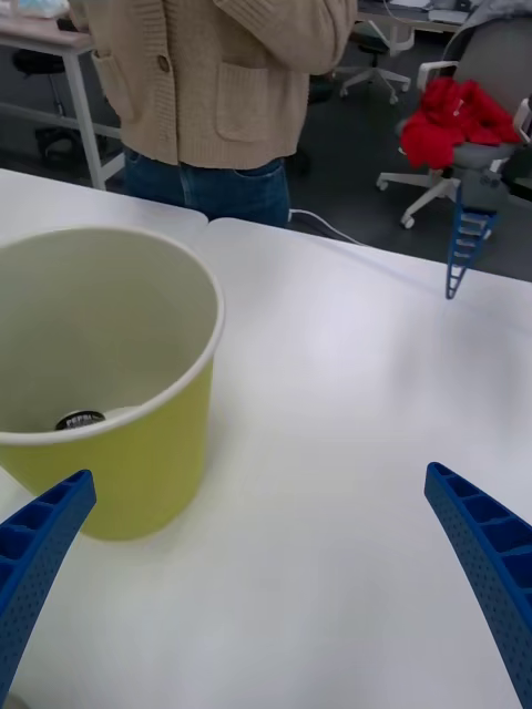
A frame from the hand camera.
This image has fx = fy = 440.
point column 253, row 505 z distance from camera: 44.3 centimetres
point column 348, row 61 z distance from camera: 361.4 centimetres
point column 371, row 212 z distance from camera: 236.3 centimetres
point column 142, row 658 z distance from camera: 35.3 centimetres
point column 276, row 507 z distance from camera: 44.3 centimetres
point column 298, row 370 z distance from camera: 56.4 centimetres
